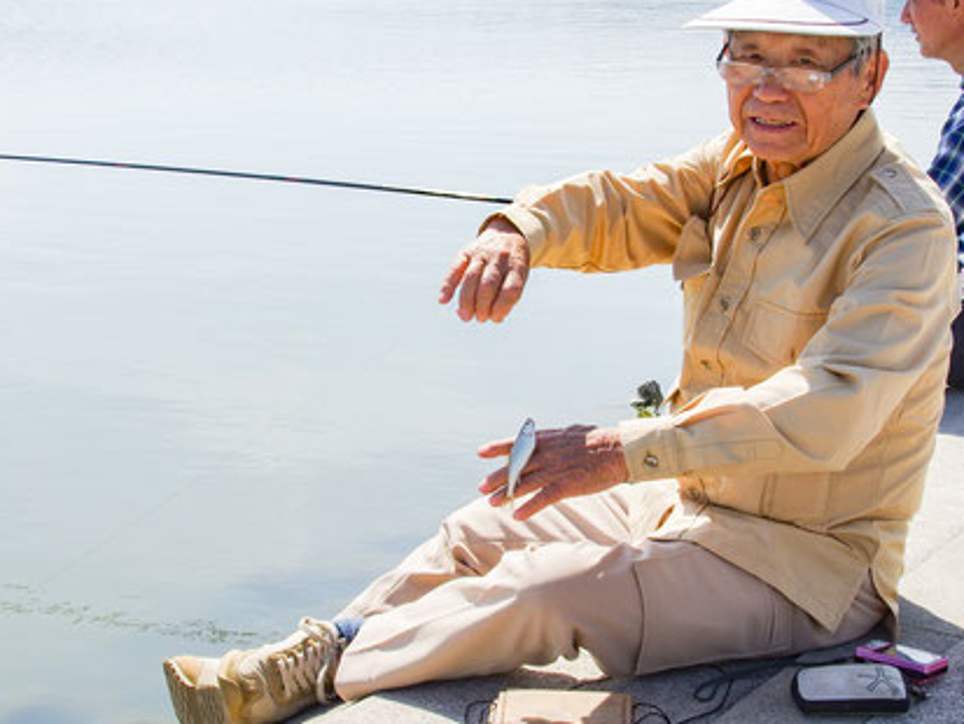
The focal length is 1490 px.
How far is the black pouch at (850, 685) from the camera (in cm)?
289.3
